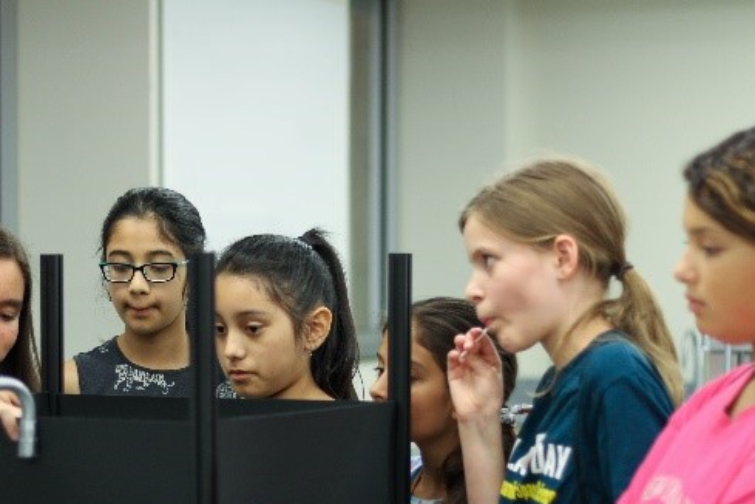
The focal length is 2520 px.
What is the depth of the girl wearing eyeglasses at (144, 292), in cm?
409.7
